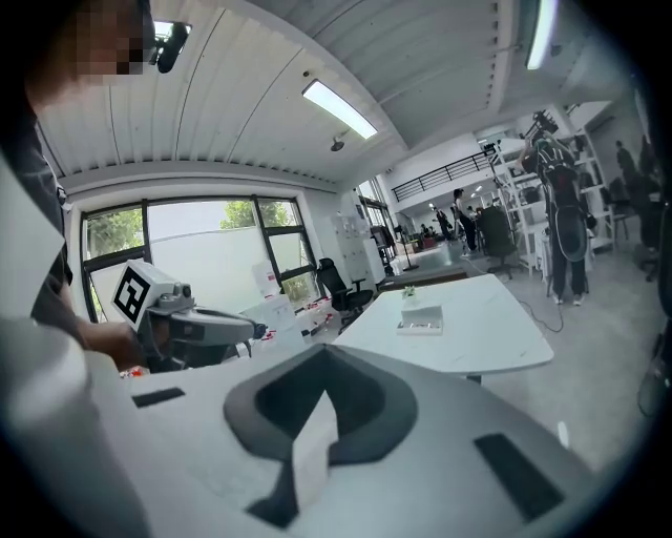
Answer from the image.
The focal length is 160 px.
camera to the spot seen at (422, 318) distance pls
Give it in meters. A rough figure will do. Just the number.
0.5
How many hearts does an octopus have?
An octopus has three hearts.
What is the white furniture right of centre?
a white table
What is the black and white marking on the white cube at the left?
a square fiducial marker
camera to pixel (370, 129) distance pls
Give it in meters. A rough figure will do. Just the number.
1.6
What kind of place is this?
an indoor workshop or office
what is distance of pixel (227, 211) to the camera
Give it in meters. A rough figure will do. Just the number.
2.2
